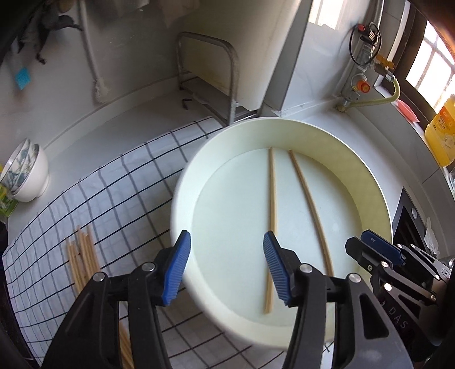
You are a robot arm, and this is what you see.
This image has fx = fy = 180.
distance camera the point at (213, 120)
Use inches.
11.3
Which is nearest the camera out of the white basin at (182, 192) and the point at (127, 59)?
white basin at (182, 192)
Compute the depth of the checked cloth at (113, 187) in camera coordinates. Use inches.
9.5
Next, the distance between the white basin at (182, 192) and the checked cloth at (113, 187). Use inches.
6.3
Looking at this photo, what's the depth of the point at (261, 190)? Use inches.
9.3
